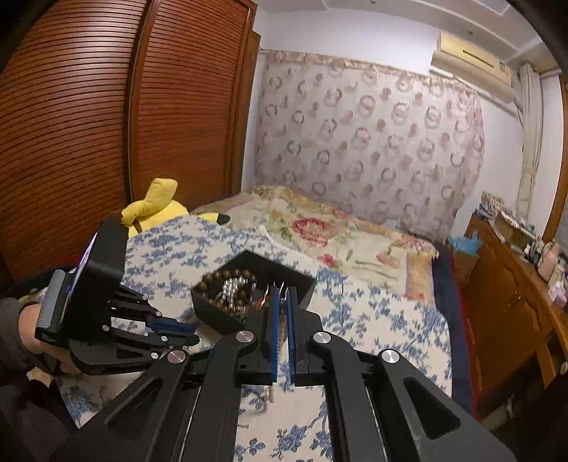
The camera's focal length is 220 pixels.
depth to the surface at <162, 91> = 705 mm
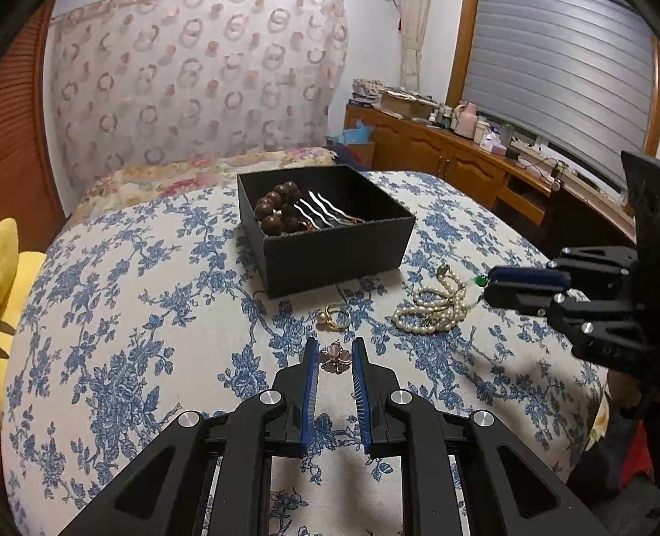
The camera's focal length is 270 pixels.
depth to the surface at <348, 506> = 97 mm
